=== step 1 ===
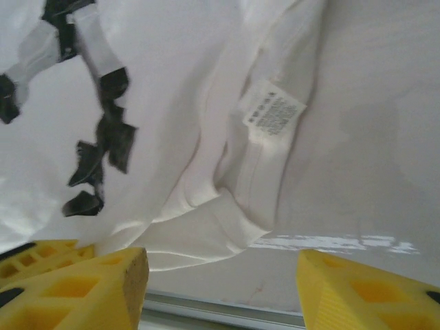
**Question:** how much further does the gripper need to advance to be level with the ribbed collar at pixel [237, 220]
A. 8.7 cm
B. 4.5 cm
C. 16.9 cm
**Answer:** A.

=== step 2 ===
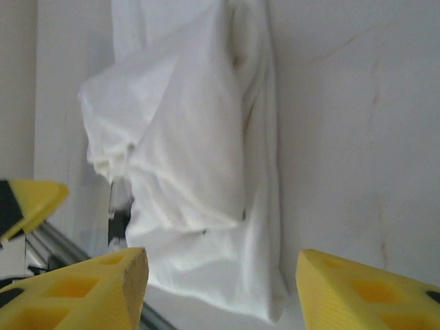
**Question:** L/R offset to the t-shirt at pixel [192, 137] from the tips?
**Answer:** 1.5 cm to the left.

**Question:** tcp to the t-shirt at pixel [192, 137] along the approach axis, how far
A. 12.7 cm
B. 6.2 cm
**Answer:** B.

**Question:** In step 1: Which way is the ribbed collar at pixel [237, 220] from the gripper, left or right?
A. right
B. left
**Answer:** A.

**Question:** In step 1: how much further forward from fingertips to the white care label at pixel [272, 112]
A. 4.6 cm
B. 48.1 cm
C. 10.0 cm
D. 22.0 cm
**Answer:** C.

